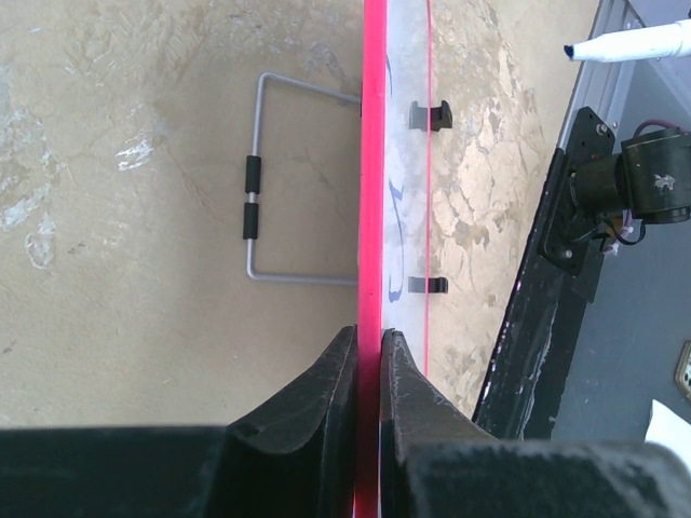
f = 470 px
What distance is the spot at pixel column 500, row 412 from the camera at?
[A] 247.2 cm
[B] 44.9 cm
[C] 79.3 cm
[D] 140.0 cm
B

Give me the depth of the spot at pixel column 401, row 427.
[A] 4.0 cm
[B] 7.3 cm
B

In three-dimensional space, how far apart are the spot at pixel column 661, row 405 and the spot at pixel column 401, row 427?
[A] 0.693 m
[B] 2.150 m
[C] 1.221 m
A

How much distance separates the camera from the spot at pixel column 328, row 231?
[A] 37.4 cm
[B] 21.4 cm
A

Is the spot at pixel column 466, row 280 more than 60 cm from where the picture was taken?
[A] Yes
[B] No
B

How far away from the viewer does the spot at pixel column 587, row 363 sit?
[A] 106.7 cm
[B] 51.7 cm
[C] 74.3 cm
B

